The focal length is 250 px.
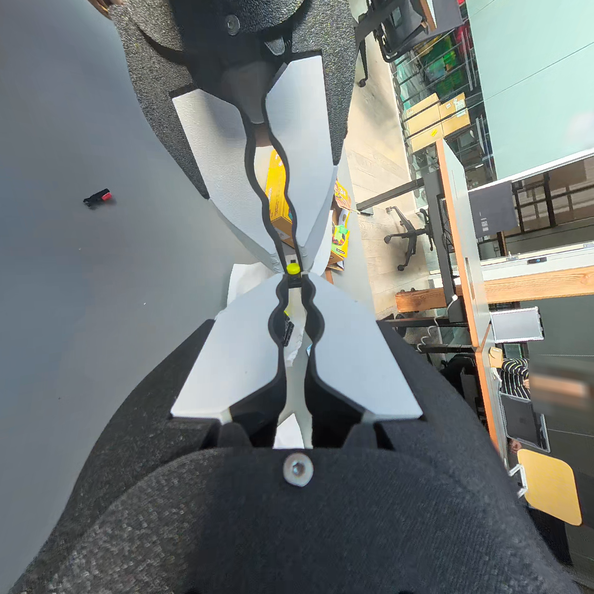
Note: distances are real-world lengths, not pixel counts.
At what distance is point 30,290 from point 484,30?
4.632m

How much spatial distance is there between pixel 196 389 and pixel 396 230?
3.090 metres

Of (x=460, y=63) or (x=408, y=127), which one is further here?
(x=408, y=127)

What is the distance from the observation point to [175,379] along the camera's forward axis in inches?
2.79

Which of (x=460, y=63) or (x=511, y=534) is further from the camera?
(x=460, y=63)

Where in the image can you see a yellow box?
(278, 199)

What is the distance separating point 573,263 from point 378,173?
7.337ft

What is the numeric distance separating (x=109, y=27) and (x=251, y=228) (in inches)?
12.16

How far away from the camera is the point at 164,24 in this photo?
9.3 cm

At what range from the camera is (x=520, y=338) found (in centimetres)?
194.6

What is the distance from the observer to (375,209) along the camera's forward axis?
2.470 m

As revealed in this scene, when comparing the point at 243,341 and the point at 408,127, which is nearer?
the point at 243,341

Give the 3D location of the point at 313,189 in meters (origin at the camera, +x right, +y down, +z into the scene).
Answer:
(0.008, -0.052, 0.119)

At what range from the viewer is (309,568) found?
0.125 ft

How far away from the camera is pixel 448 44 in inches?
123.43

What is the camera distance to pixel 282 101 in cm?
10.6

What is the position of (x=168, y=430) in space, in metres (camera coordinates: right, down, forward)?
(-0.031, 0.032, 0.059)

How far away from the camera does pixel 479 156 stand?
3162mm
